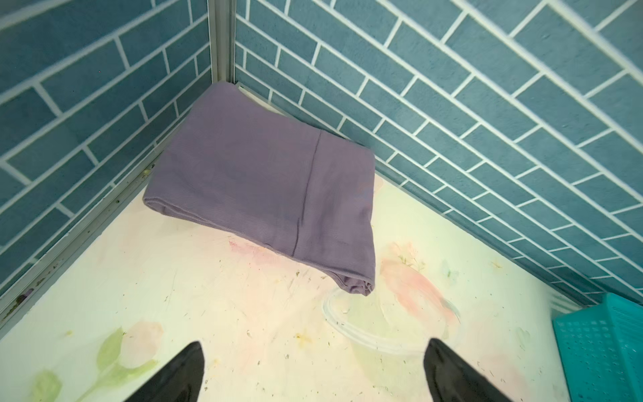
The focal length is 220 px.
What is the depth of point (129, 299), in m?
0.266
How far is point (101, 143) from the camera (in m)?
0.296
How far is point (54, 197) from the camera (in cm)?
27.2
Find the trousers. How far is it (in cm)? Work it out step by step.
Location: (264, 185)
Endpoints: (171, 138), (370, 221)
Span in pixels = √((370 − 171)² + (221 − 138)²) = 216 px
Real span ≈ 32.8 cm
Distance from the camera = focal length × real span ÷ span in pixels = 220 × 32.8 ÷ 216 = 33.4 cm
